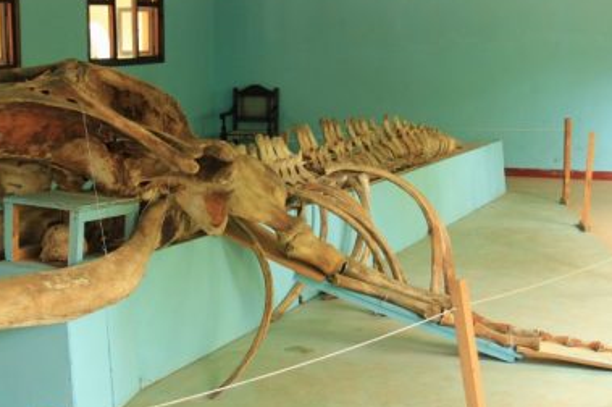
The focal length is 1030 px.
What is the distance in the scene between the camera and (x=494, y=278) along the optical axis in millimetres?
8130

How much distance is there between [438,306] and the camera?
5.90 metres

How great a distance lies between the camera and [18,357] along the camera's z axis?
4.98 meters

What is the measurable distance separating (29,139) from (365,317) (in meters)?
3.58

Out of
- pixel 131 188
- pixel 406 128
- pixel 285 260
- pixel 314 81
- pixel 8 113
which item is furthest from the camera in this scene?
pixel 314 81

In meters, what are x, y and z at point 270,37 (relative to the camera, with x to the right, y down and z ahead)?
(-0.52, -2.41, 14.91)

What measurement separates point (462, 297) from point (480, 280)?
402 centimetres

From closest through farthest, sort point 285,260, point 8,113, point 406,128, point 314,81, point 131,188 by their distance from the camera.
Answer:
point 8,113
point 131,188
point 285,260
point 406,128
point 314,81

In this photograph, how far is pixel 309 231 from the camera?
5464mm

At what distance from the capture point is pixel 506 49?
13721 millimetres

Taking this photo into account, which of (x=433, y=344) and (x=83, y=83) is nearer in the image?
(x=83, y=83)

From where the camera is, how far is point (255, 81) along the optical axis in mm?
15094

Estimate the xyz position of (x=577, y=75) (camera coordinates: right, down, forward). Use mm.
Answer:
(3483, -1655, 13438)

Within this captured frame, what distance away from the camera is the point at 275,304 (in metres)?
6.96

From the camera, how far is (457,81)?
14021mm

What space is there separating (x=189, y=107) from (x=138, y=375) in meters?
9.46

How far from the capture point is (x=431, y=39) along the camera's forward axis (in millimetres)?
14092

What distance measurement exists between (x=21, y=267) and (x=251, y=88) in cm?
1024

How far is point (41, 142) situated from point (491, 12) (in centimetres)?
1057

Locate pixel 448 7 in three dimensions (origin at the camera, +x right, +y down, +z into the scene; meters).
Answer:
(1.91, -2.65, 13.96)

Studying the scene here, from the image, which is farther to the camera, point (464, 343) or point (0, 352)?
point (0, 352)

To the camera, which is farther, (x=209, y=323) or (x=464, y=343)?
(x=209, y=323)

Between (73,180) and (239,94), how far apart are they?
10265 mm
